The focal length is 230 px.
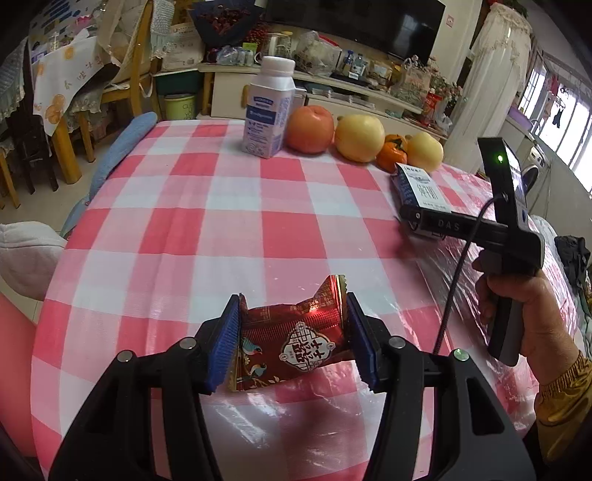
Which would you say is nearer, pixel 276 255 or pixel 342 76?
pixel 276 255

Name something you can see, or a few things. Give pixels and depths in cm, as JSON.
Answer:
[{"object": "pink-and-white checked tablecloth", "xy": [185, 222], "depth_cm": 19.2}, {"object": "red snack wrapper", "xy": [289, 344], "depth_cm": 10.1}]

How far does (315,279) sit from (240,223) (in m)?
0.08

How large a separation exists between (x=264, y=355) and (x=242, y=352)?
0.039ft

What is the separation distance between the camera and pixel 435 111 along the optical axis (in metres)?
1.20

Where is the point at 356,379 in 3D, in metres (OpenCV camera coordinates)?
(0.044, 0.095, 0.131)

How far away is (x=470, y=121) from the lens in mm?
1164

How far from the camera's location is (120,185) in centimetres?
20.7

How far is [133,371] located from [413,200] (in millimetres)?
294

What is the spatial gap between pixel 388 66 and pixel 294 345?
5.766ft

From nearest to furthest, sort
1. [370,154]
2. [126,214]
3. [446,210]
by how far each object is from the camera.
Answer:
[126,214], [446,210], [370,154]

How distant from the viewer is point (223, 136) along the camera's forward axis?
1.033 feet

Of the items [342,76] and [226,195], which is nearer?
[226,195]

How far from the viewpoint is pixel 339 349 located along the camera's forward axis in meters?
0.10

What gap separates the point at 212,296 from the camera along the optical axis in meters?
0.15

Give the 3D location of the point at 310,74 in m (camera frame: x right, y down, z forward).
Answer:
(0.101, -0.939, 1.023)

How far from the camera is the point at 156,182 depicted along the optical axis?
0.724 feet

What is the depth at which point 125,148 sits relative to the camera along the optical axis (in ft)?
0.81
